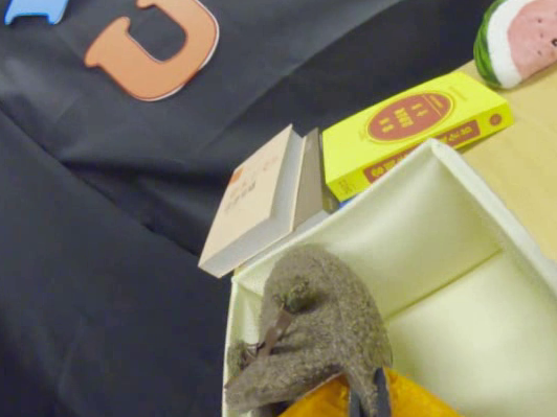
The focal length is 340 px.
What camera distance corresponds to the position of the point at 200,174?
0.888m

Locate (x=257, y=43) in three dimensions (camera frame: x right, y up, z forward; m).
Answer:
(-0.077, 0.420, 0.676)

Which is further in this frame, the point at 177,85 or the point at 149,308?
the point at 149,308

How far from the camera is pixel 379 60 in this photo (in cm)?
67.0

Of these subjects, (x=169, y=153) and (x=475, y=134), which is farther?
(x=169, y=153)

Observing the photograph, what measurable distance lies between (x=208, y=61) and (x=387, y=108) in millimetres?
452

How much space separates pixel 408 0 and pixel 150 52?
0.613m

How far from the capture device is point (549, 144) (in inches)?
11.98

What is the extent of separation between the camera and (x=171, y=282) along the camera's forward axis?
937 millimetres

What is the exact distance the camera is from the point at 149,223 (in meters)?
0.966

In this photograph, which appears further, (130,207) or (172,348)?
(130,207)

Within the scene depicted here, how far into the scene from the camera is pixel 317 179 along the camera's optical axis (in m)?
0.498

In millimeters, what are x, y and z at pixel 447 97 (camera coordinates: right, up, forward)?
(242, 199, 439)

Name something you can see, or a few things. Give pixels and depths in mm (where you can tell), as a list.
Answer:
- watermelon toy (546, 28): 310 mm
- brown shoe (314, 327)
- open cream box (539, 259): 103 mm

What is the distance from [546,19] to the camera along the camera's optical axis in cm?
30.3

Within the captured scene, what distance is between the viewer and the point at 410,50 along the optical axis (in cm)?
64.5

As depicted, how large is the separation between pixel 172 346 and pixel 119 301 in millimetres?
202

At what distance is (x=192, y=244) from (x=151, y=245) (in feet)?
0.454
